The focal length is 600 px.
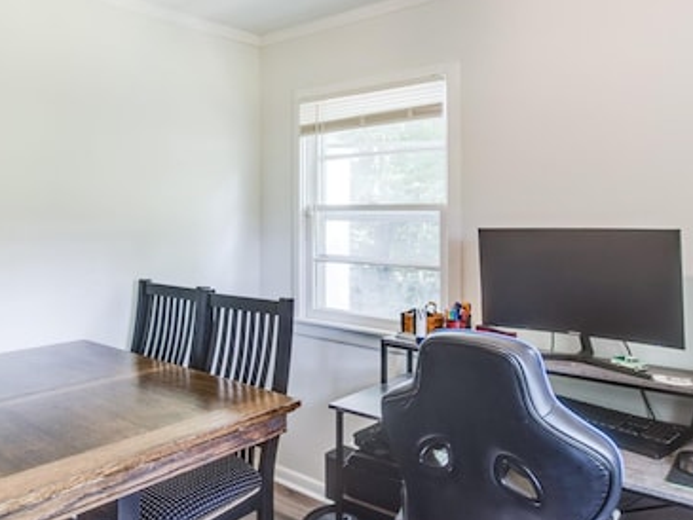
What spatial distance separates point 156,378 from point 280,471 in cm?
147

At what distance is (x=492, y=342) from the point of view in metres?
1.35

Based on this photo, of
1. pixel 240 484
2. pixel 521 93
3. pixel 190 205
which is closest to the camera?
pixel 240 484

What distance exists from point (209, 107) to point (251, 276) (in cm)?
97

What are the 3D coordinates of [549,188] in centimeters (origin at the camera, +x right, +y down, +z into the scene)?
(78, -29, 244)

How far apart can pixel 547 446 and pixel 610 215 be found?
127cm

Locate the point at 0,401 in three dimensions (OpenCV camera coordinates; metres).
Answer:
(-1.02, 0.42, 1.68)

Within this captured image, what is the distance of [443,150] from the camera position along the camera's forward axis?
2745mm

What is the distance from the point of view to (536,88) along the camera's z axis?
2.44 metres

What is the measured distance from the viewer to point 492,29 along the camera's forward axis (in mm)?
2525

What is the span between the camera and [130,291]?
271cm

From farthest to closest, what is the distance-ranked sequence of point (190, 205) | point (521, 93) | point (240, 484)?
point (190, 205) → point (521, 93) → point (240, 484)

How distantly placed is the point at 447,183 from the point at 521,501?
1.56m

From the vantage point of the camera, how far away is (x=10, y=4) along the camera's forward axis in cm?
217

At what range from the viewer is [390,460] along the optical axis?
2.31m

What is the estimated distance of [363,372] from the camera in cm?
296

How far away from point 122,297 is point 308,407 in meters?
1.11

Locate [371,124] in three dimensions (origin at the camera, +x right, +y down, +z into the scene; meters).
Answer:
(0.11, -0.68, 2.95)

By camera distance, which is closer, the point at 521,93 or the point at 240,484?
the point at 240,484

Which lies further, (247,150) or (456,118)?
(247,150)

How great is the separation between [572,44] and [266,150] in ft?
5.45

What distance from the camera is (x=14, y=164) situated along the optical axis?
2.23 m

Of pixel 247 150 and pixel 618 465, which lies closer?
pixel 618 465
